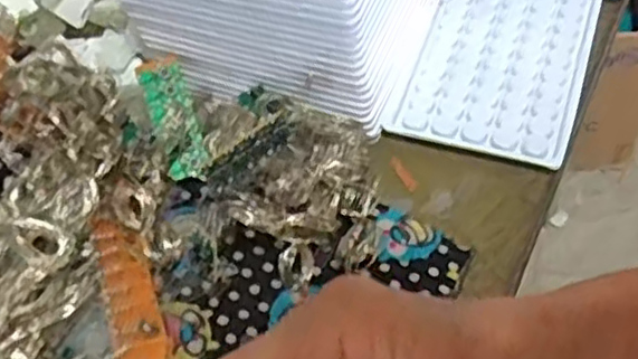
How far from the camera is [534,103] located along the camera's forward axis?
1.269 feet

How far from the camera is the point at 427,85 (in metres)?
0.404

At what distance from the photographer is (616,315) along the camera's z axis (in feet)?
0.815

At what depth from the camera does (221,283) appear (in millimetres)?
360

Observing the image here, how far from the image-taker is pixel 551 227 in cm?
110.1

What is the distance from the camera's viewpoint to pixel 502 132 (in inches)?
15.01

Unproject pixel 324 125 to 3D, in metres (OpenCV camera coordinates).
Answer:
(0.003, -0.026, 0.369)

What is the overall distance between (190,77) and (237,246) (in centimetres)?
10.2

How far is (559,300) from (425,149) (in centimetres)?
14.9

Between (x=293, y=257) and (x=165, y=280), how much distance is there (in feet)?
0.201

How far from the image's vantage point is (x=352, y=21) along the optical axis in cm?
33.4

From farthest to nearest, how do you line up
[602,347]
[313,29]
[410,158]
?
[410,158] > [313,29] > [602,347]

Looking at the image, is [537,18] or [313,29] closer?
[313,29]

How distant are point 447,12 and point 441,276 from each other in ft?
0.544

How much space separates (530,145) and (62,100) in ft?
0.789

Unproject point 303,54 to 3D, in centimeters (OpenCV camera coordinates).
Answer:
(-0.7, -6.0, 36.3)

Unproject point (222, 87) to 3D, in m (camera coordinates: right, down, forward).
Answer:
(-0.050, -0.049, 0.409)

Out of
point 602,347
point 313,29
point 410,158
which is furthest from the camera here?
point 410,158

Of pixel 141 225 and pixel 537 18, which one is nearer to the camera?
pixel 141 225

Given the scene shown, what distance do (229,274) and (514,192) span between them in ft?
0.472

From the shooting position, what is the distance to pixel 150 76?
39.6cm

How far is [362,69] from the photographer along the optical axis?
0.357 meters
